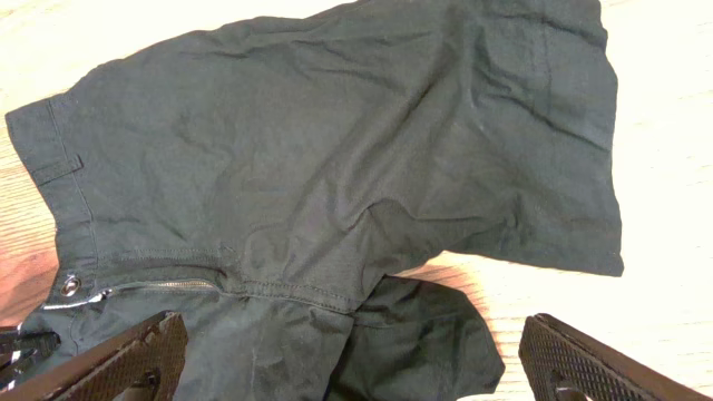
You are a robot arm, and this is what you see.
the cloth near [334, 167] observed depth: 29.8 centimeters
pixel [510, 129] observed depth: 27.5 centimeters
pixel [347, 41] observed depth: 30.5 centimeters
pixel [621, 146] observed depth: 26.0 centimeters
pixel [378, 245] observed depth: 28.5 centimeters
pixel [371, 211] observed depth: 28.9 centimeters
